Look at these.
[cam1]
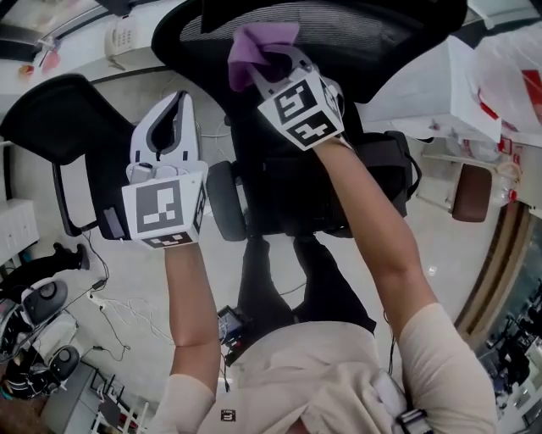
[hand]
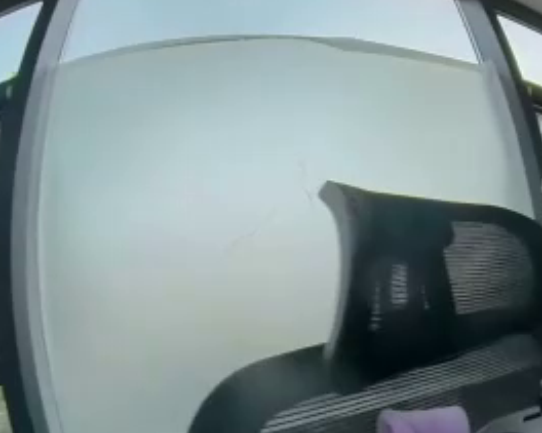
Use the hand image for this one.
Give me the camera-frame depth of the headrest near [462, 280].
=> about 303 millimeters
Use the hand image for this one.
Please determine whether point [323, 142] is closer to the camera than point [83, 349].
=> no
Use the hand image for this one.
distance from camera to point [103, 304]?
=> about 809 millimeters
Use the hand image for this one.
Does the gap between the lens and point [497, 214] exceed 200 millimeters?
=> yes
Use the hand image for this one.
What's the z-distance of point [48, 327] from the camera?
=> about 783 millimeters
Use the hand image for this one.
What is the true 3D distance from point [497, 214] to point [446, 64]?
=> about 1080 millimeters
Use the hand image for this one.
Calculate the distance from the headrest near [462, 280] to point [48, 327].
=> about 1007 millimeters
